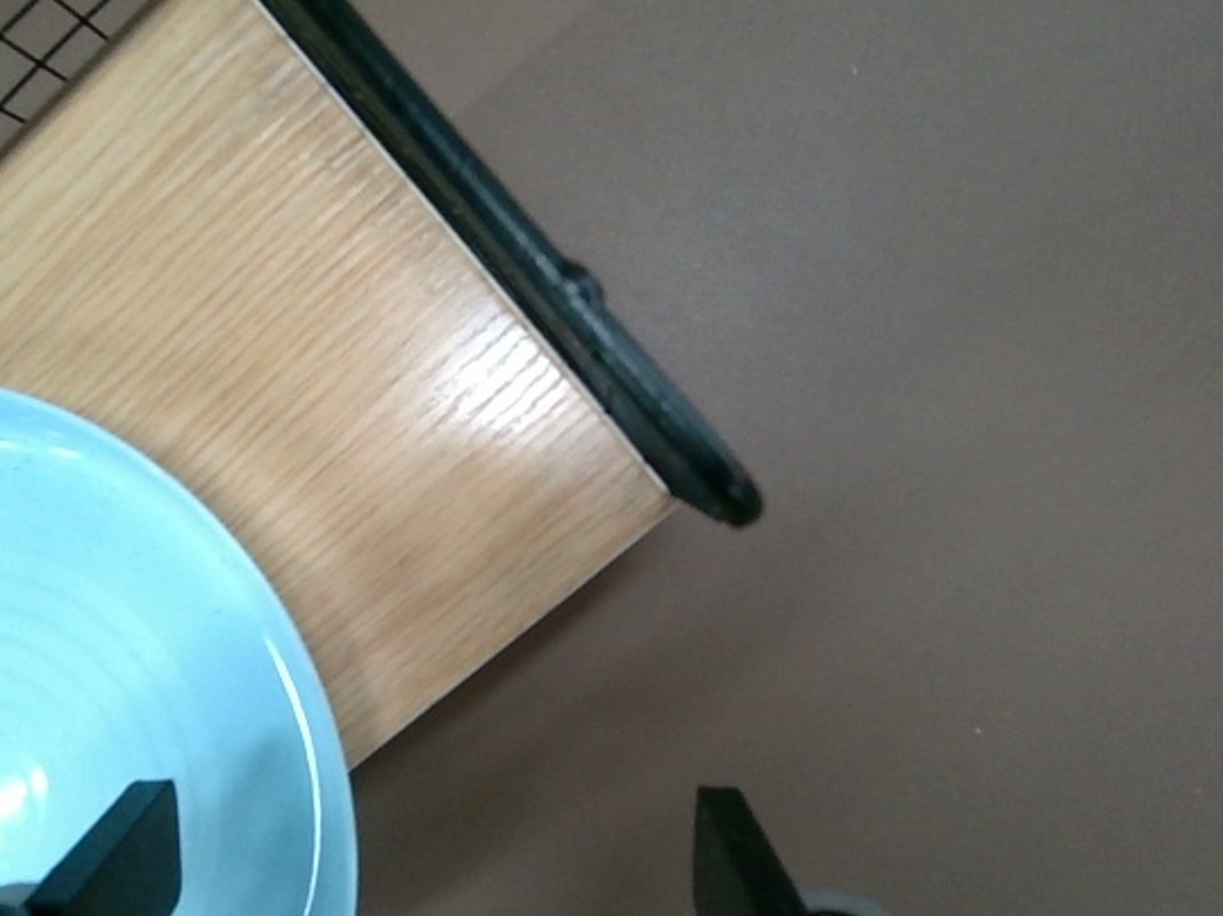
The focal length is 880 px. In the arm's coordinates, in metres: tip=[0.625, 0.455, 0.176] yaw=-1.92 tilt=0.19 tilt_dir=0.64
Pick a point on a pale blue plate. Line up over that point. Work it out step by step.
Pale blue plate: at (21, 628)
Where the gripper would land: (547, 638)
Offset right in the picture ~ -0.097 m
Offset up in the picture ~ 0.030 m
Picture right, in the arm's axes = (cos(yaw), sin(yaw)) = (cos(-1.92), sin(-1.92)) = (-0.342, -0.940)
Picture up, in the arm's axes = (-sin(yaw), cos(yaw)) = (0.940, -0.342)
Move = offset right * picture right + offset up * picture up = -0.097 * (-0.342, -0.940) + 0.030 * (0.940, -0.342) = (0.061, 0.081) m
New position = tip + move = (0.625, 0.455) + (0.061, 0.081) = (0.686, 0.536) m
Length of the move = sqrt(0.061**2 + 0.081**2) = 0.101 m
Lined up to begin with (within 0.02 m)? 0.101 >= 0.02, so no
